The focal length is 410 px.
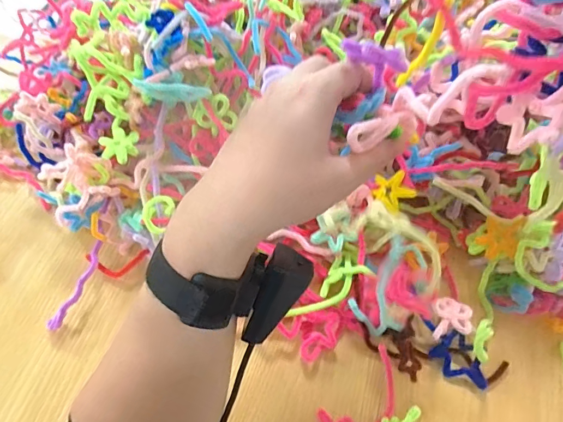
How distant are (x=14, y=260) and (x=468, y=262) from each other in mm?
524

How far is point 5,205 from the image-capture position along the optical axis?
20.60 inches

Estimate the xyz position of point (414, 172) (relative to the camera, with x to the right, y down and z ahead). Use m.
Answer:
(0.141, -0.041, 0.438)

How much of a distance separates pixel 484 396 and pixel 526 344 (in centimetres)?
7.6

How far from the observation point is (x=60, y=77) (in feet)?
1.797

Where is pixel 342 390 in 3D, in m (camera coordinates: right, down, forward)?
(0.059, 0.174, 0.403)

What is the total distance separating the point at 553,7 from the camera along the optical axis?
0.795 feet

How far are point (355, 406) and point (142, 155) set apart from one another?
0.335m

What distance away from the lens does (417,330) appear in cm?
42.7

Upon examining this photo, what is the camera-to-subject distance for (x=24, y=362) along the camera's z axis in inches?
16.53

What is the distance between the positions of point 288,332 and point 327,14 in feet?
1.264

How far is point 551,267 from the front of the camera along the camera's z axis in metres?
0.400

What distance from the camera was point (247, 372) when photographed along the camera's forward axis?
40.9 centimetres

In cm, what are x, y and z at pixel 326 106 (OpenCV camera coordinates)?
(2.6, -6.1, 24.2)

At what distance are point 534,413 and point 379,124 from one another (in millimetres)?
337

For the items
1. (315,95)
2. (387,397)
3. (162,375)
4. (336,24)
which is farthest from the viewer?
(336,24)

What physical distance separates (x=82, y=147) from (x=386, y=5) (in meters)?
0.388

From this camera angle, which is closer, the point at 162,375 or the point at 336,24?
the point at 162,375

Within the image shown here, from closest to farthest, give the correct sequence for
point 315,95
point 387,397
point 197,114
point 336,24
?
point 315,95, point 387,397, point 197,114, point 336,24

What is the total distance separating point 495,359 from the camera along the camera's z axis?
0.418 m

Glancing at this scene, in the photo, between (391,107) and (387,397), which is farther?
(387,397)

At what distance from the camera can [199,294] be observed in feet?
0.774

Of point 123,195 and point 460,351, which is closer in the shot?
point 460,351
